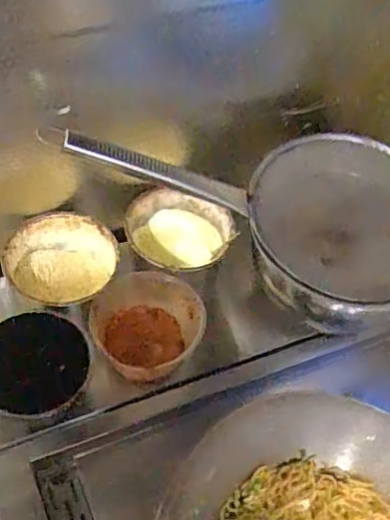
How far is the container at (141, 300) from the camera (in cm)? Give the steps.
Edges: (88, 324), (206, 324)
Physical size ≈ 18.5 cm
Size in the image = 206 − 88 = 118 px
Focal length ≈ 560 px
Distance = focal length × physical size / size in the image = 560 × 18.5 / 118 = 87.8 cm
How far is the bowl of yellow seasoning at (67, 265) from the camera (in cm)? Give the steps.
Edges: (1, 259), (118, 259)
Physical size ≈ 19.2 cm
Size in the image = 118 − 1 = 117 px
Distance = focal length × physical size / size in the image = 560 × 19.2 / 117 = 91.9 cm
